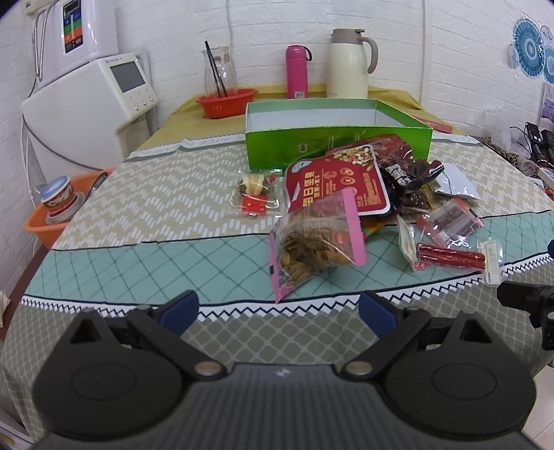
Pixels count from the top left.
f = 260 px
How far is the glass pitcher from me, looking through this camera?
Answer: The camera sees the glass pitcher at a depth of 61.6 centimetres.
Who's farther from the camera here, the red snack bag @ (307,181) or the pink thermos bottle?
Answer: Between the red snack bag @ (307,181) and the pink thermos bottle, the one lying at greater depth is the pink thermos bottle.
